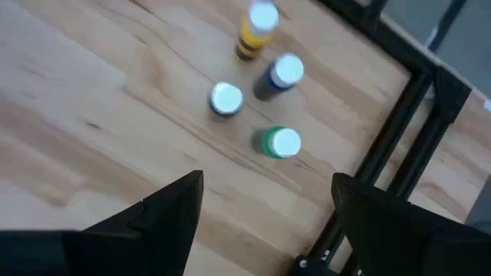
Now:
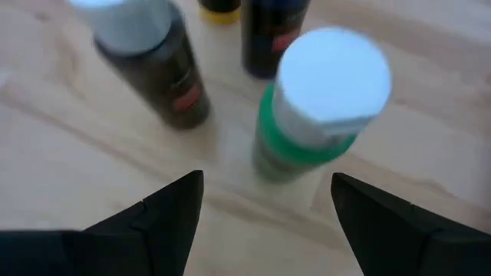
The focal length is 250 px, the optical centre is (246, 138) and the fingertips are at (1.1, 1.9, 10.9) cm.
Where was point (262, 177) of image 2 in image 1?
[253, 149]
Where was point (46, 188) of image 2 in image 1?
[150, 144]
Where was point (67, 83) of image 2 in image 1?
[157, 86]
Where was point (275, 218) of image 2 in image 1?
[258, 169]
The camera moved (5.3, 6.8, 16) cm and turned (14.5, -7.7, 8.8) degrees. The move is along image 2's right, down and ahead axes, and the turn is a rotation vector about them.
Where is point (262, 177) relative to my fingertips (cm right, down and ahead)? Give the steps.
Same point in image 1: (253, 149)
Lens distortion: small
Without the rotation = (253, 149) rotated by (-14.5, 7.7, -8.8) degrees = (295, 211)
Shift in y = 211 − 177 = 34 px
Pixels from centre = 211 − 138 = 73 px
Depth = (focal length × move down − pixels from centre × move ahead) ÷ shift = (250 × 6.8 − 73 × 16) ÷ 34 = (1700 − 1168) ÷ 34 = 532 ÷ 34 = 15.6 cm
Right of the camera = (x − centre x) × depth ÷ focal length = (262 − 246) × 15.6 ÷ 250 = 1.0 cm
Down from the camera = (y − centre y) × depth ÷ focal length = (177 − 138) × 15.6 ÷ 250 = 2.4 cm
From the fingertips = (right, down, depth) − fingertips = (1.0, 2.4, 15.6) − (1.1, 1.9, 10.9) = (-0.1, 0.5, 4.7) cm
If I closed now, would that point be between the fingertips? no
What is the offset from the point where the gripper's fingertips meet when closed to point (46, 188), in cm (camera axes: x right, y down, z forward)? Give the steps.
Same point in image 1: (150, 144)
Lens distortion: small
Without the rotation = (150, 144) rotated by (-14.5, 7.7, -8.8) degrees = (190, 220)
Shift in x = 190 − 46 = 144 px
Pixels from centre = 190 − 246 = -56 px
Depth = (focal length × move right − pixels from centre × move ahead) ÷ shift = (250 × 5.3 − (-56) × 16) ÷ 144 = (1325 − (-896)) ÷ 144 = 2221 ÷ 144 = 15.4 cm
Right of the camera ≈ -12.5 cm
Down from the camera ≈ 3.1 cm
From the fingertips = (right, down, depth) − fingertips = (-12.5, 3.1, 15.4) − (1.1, 1.9, 10.9) = (-13.6, 1.2, 4.5) cm
If I closed now, would that point be between the fingertips? no
